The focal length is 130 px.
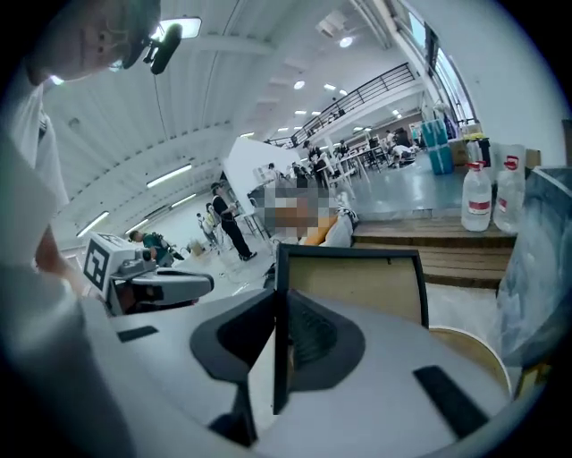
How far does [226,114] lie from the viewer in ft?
7.160

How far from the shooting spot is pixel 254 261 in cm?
256.2

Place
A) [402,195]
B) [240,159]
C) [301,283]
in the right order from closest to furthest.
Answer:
[301,283]
[402,195]
[240,159]

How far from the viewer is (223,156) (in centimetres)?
386.0

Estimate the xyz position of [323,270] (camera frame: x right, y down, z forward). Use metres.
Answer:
(0.036, 0.044, 0.120)

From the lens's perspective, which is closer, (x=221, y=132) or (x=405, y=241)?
(x=405, y=241)

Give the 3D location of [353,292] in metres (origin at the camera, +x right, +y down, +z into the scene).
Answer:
(0.067, 0.068, 0.116)

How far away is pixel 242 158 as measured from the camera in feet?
14.580

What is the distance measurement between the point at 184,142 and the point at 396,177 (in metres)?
4.456

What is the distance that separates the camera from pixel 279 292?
4.15 inches

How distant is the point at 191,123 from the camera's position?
6.192 ft

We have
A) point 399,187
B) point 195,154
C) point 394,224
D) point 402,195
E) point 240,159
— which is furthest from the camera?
point 240,159

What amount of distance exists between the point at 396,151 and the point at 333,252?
5052 millimetres

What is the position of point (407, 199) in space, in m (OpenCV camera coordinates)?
(1.591, -0.324, 1.382)

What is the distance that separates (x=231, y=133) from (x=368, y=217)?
3.375 meters

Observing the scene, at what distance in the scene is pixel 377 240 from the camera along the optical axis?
4.163 ft

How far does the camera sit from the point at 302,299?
3.41 inches

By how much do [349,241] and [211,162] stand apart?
4705 millimetres

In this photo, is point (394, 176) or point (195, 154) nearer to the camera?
point (394, 176)

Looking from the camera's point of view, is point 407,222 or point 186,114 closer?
point 407,222

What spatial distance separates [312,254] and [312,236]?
1.489 meters

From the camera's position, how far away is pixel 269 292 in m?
0.099

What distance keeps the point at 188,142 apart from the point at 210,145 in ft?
3.268
